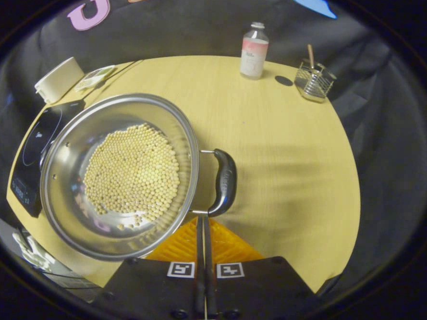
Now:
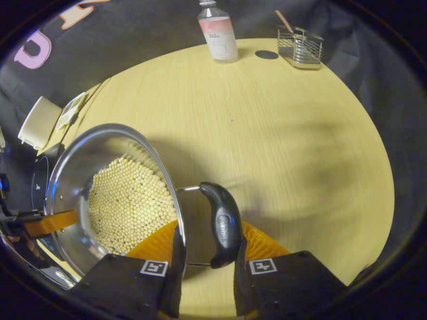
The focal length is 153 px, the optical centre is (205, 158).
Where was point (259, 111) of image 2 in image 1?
[265, 122]
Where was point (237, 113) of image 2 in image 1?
[248, 119]
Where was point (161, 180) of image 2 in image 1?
[173, 149]
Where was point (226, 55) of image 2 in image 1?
[252, 72]
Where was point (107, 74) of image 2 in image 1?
[142, 56]
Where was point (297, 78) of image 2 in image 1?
[301, 106]
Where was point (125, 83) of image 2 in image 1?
[158, 69]
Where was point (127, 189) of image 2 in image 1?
[138, 152]
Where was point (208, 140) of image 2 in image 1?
[221, 132]
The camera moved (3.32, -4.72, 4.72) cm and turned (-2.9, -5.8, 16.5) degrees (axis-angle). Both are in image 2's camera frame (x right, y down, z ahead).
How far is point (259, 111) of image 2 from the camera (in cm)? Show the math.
In image 1: (265, 122)
Lens distortion: too large to triangulate
Depth by eye ≈ 21.6 cm
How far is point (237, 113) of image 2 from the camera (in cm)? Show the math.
In image 1: (248, 119)
Lens distortion: too large to triangulate
Depth by eye ≈ 22.3 cm
